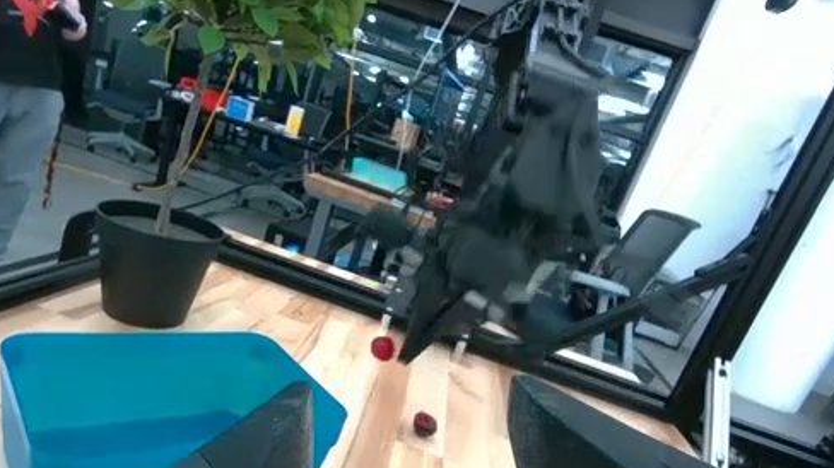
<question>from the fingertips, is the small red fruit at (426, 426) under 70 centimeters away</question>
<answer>yes</answer>
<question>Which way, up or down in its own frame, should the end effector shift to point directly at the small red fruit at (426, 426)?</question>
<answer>down</answer>
